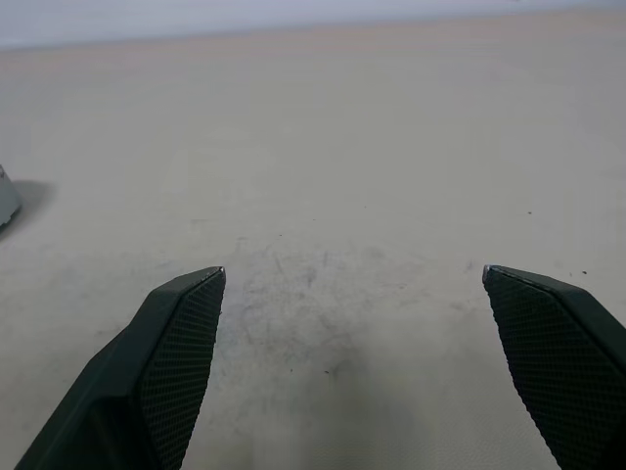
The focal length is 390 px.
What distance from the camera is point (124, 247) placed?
0.643 feet

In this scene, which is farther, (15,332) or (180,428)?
(15,332)

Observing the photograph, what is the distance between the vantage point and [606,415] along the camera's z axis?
6.4 cm

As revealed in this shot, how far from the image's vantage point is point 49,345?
6.01 inches

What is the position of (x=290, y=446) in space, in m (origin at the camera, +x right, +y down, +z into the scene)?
(-0.005, 0.066, 0.119)

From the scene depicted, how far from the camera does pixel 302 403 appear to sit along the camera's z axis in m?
0.13

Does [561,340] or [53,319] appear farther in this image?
[53,319]

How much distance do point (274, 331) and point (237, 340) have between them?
0.01 m

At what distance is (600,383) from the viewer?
6.3 centimetres

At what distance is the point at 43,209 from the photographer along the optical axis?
227mm

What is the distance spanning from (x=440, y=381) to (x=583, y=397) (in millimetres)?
65

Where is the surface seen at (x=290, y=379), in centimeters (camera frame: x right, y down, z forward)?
(-0.6, 5.1, 13.6)

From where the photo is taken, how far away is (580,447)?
0.220 feet

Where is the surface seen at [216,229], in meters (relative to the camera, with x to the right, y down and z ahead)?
(-0.047, -0.003, 0.201)

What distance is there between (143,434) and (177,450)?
0.51 inches

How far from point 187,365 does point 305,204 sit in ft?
0.47

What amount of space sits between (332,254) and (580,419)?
123mm

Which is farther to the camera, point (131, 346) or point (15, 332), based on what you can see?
point (15, 332)

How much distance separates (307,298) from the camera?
0.537 feet

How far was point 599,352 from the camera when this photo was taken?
6.4 centimetres

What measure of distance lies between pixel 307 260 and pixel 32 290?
0.13 metres
